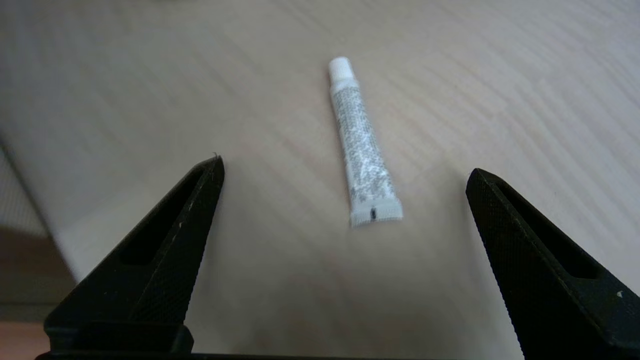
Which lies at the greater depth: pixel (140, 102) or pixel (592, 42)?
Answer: pixel (592, 42)
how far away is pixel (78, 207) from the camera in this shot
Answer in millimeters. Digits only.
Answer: 119
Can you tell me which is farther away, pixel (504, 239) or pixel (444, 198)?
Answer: pixel (444, 198)
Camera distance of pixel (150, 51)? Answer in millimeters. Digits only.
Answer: 148
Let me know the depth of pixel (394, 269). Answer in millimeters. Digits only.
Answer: 127
